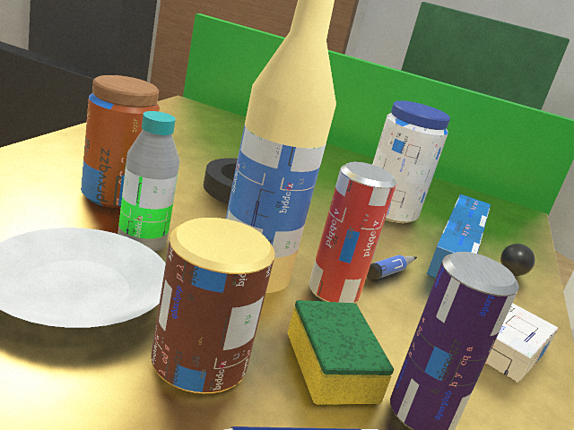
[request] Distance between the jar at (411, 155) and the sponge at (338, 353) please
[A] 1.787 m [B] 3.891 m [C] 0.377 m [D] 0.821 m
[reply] C
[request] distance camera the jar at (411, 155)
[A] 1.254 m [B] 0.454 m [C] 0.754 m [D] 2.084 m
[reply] C
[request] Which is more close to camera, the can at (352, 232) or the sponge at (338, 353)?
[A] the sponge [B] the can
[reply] A
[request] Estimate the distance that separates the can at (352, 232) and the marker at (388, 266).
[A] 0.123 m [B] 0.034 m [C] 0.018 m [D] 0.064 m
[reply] A
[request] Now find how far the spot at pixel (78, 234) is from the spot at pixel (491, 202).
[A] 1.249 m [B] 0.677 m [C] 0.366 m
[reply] B
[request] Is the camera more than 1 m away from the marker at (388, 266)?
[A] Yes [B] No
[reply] B
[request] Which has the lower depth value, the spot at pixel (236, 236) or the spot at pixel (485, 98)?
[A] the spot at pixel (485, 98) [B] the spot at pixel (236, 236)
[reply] B
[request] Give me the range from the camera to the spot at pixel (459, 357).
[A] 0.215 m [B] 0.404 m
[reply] B
